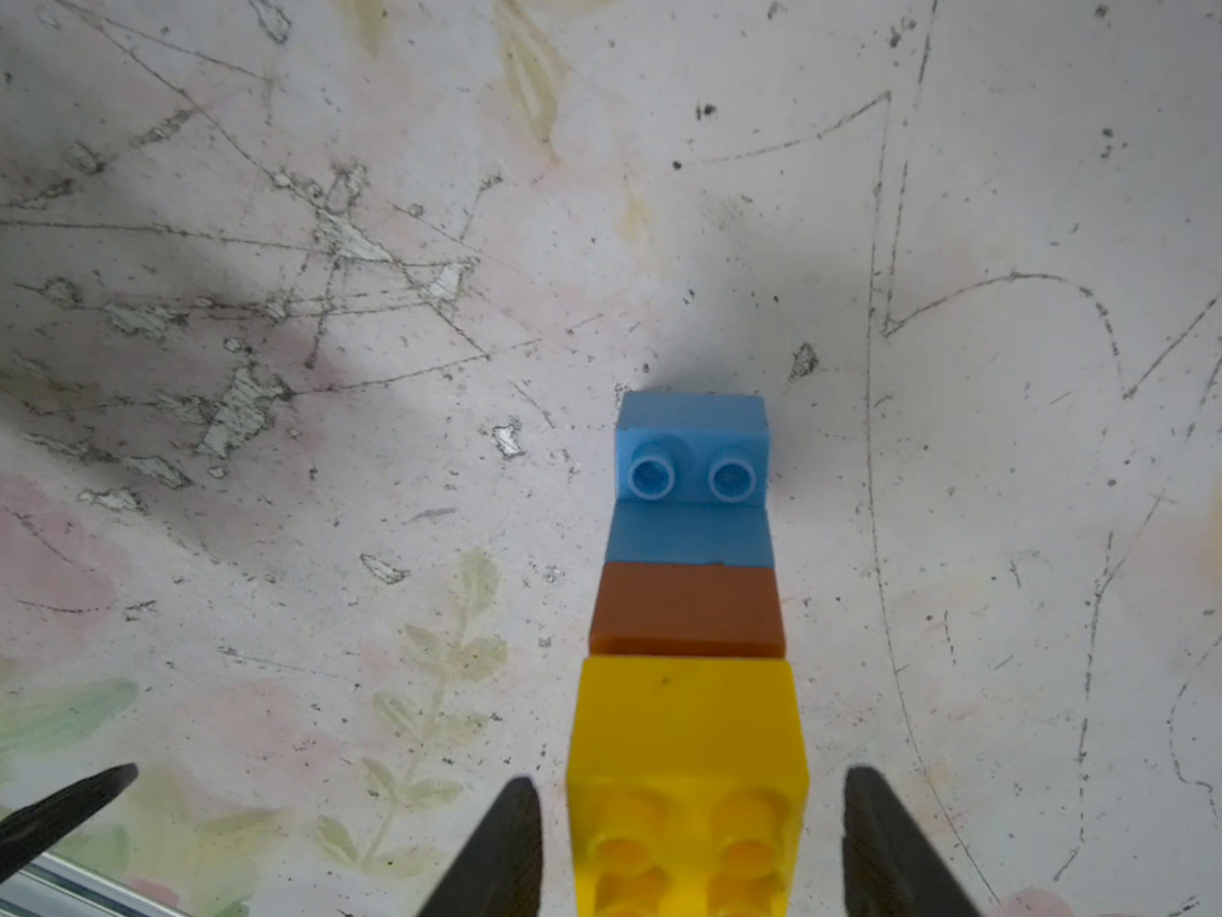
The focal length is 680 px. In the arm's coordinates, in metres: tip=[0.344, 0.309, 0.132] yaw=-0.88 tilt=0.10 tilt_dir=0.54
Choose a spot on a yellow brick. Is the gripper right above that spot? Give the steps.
Yellow brick: pixel (689, 736)
Where the gripper would land: (688, 817)
Gap right in the image ≈ 0.000 m
Gap up in the image ≈ 0.011 m
Image right, in the arm's axes = (cos(yaw), sin(yaw)) = (cos(-0.88), sin(-0.88)) = (0.637, -0.771)
Image up, in the arm's axes = (-sin(yaw), cos(yaw)) = (0.771, 0.637)
Move = gap right × image right + gap up × image up = 0.000 × (0.637, -0.771) + 0.011 × (0.771, 0.637) = (0.008, 0.007) m
Goal = tip + move = (0.344, 0.309) + (0.008, 0.007) = (0.352, 0.316) m
Length of the move = √(0.008² + 0.007²) = 0.011 m
Lined up (within 0.02 m)? 0.011 < 0.02, so yes
